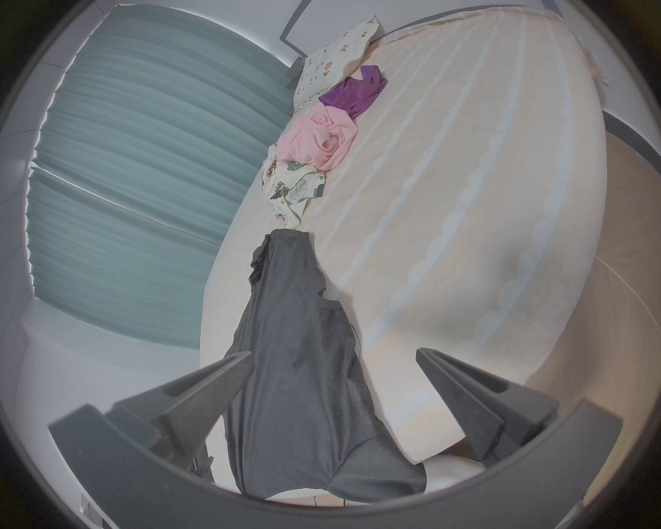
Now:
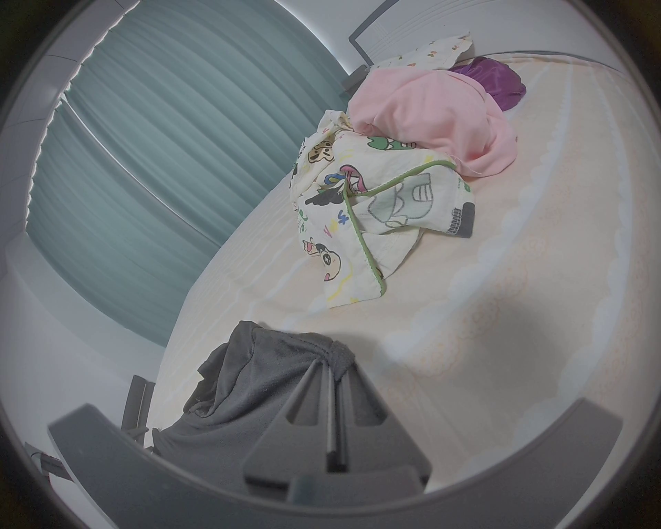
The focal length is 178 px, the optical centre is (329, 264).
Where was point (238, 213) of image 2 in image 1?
[226, 212]
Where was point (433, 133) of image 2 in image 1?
[306, 160]
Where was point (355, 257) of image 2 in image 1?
[289, 214]
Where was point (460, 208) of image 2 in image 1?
[316, 187]
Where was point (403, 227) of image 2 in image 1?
[301, 199]
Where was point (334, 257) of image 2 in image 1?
[285, 217]
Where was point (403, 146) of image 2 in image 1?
[299, 166]
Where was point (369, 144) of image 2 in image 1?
[287, 168]
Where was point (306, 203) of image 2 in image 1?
[270, 199]
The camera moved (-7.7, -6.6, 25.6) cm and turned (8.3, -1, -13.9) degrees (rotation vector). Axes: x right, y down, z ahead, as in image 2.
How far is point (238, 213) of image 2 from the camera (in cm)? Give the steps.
In image 1: (226, 212)
Lens distortion: too large to triangulate
Depth by eye ~ 127.6 cm
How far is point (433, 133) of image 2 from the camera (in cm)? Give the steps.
In image 1: (306, 160)
Lens distortion: too large to triangulate
Depth by eye ~ 10.7 cm
